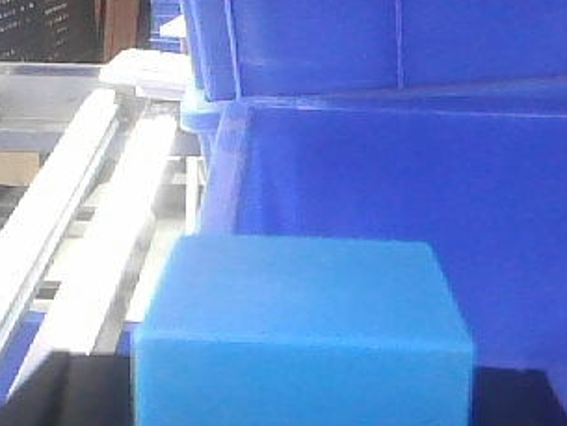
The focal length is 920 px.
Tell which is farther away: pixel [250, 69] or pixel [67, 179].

pixel [67, 179]

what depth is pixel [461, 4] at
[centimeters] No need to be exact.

55

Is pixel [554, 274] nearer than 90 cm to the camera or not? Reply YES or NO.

YES

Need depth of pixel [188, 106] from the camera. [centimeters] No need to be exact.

58

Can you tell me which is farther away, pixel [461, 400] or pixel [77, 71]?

pixel [77, 71]

